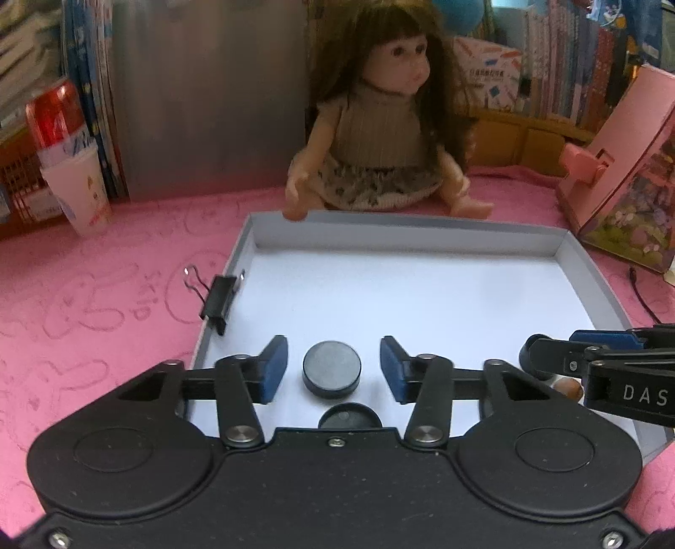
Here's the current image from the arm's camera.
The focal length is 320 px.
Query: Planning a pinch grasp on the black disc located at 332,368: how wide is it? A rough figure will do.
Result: 3 cm.
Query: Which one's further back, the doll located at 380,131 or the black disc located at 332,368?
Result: The doll.
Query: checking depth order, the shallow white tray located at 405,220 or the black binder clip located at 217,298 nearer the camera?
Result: The black binder clip.
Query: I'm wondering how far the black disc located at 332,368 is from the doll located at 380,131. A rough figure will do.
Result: 22 cm.
